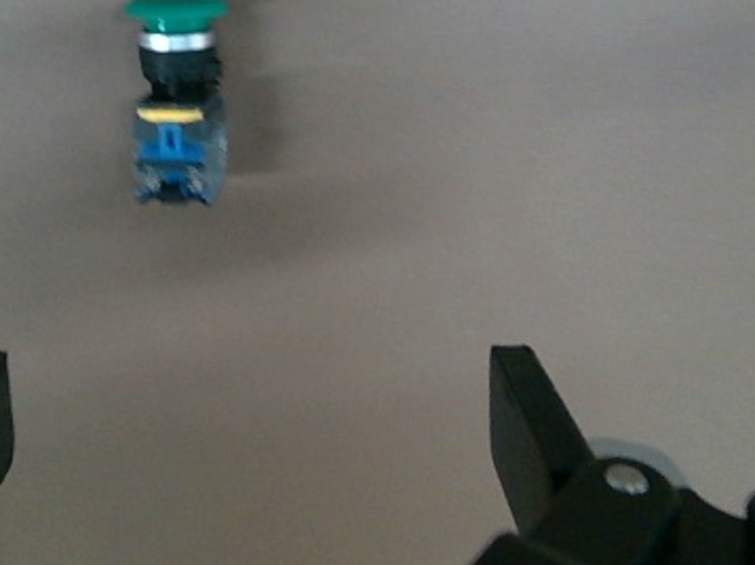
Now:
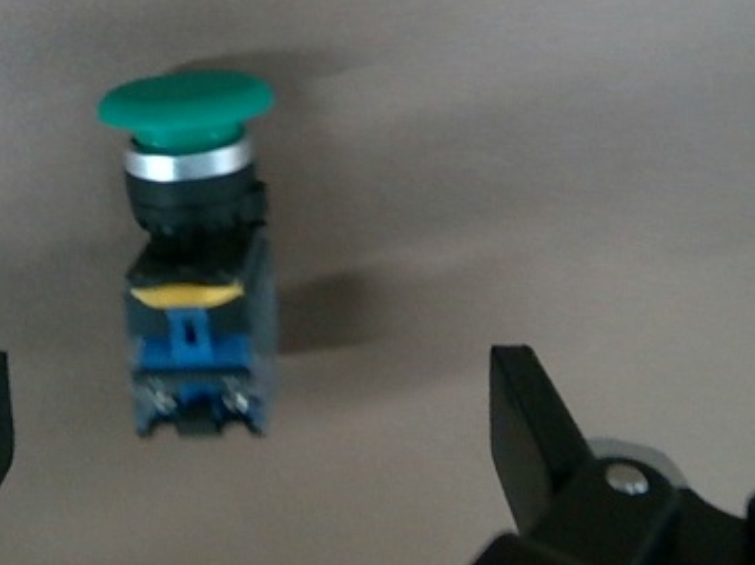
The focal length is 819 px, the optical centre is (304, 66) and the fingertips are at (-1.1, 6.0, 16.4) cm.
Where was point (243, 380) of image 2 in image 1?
[200, 170]
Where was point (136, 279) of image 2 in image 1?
[140, 104]
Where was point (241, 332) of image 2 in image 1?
[199, 140]
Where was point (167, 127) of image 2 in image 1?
[166, 17]
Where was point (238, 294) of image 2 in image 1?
[199, 118]
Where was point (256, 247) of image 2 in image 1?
[213, 98]
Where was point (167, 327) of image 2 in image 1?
[157, 135]
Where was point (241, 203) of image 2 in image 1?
[205, 68]
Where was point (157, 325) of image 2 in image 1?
[151, 134]
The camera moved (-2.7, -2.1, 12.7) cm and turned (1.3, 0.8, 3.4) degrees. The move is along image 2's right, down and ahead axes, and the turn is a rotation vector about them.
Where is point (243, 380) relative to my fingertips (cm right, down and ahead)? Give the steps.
Same point in image 1: (200, 170)
Lens distortion: small
Without the rotation = (200, 170) rotated by (-1.3, -0.8, -3.4) degrees = (195, 196)
Parallax in y = 196 − 380 = -184 px
Pixels from centre = 196 − 66 = 130 px
Depth = (focal length × move down − pixels from centre × move ahead) ÷ parallax = (819 × (-2.1) − 130 × 12.7) ÷ (-184) = (-1719.9 − 1651) ÷ (-184) = -3370.9 ÷ (-184) = 18.3 cm
Right of the camera = (x − centre x) × depth ÷ focal length = (243 − 304) × 18.3 ÷ 819 = -1.4 cm
Down from the camera = (y − centre y) × depth ÷ focal length = (380 − 66) × 18.3 ÷ 819 = 7.0 cm
From the fingertips = (right, down, depth) − fingertips = (-1.4, 7.0, 18.3) − (-1.1, 6.0, 16.4) = (-0.3, 1.0, 1.9) cm
If I closed now, would that point be between the fingertips? no
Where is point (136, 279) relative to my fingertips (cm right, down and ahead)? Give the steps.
Same point in image 1: (140, 104)
Lens distortion: small
Without the rotation = (140, 104) rotated by (-1.3, -0.8, -3.4) degrees = (131, 133)
Parallax in y = 133 − 279 = -146 px
Pixels from centre = 133 − 66 = 67 px
Depth = (focal length × move down − pixels from centre × move ahead) ÷ parallax = (819 × (-2.1) − 67 × 12.7) ÷ (-146) = (-1719.9 − 850.9) ÷ (-146) = -2570.8 ÷ (-146) = 17.6 cm
Right of the camera = (x − centre x) × depth ÷ focal length = (136 − 304) × 17.6 ÷ 819 = -3.6 cm
Down from the camera = (y − centre y) × depth ÷ focal length = (279 − 66) × 17.6 ÷ 819 = 4.6 cm
From the fingertips = (right, down, depth) − fingertips = (-3.6, 4.6, 17.6) − (-1.1, 6.0, 16.4) = (-2.5, -1.4, 1.2) cm
If I closed now, would that point be between the fingertips? maybe
